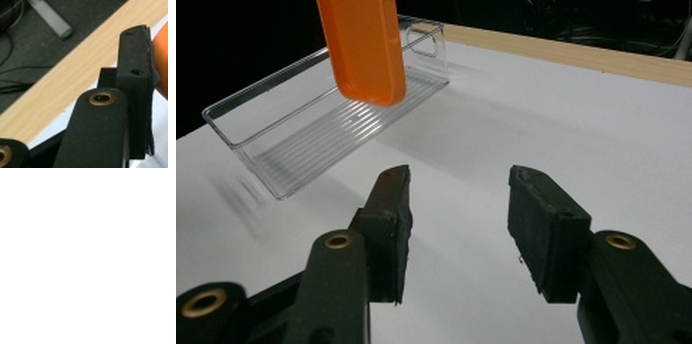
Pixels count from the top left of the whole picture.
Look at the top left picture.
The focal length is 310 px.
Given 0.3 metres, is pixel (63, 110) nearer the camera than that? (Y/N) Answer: N
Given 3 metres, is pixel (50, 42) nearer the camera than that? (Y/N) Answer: Y
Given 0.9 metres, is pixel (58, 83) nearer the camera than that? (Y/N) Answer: Y
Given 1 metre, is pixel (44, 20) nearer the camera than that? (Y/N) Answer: N
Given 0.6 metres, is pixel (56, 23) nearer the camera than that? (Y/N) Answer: N
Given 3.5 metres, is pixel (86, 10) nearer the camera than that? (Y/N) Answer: Y
